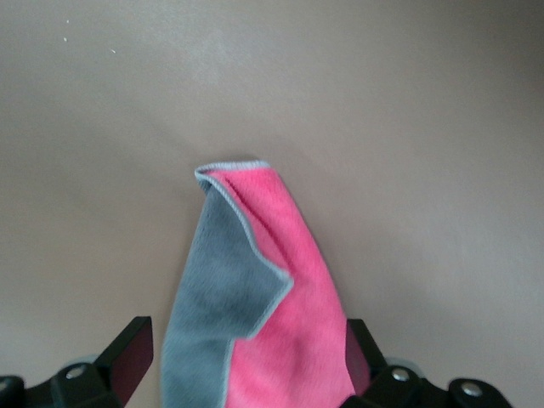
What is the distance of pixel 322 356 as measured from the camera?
0.26 meters

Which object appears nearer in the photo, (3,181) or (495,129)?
(495,129)

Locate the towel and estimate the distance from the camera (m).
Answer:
(256, 297), 0.249 m

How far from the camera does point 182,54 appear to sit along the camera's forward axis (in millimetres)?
244

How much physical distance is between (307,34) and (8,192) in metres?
0.27

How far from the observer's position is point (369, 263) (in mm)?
256

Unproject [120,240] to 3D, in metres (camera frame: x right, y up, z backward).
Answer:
(-0.125, -0.028, -0.266)

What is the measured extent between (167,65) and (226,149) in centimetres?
7.7

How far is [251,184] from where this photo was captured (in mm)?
241

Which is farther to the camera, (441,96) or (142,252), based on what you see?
(142,252)

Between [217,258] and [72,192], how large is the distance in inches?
5.11

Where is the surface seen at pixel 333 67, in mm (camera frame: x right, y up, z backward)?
(43, 101, -239)

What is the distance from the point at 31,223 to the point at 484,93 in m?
0.37

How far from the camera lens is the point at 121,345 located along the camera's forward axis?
12.2cm

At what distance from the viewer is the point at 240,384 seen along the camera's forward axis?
0.27 meters

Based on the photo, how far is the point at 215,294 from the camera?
0.26 m

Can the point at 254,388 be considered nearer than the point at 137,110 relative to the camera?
No

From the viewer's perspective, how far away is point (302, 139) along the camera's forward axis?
0.25 metres
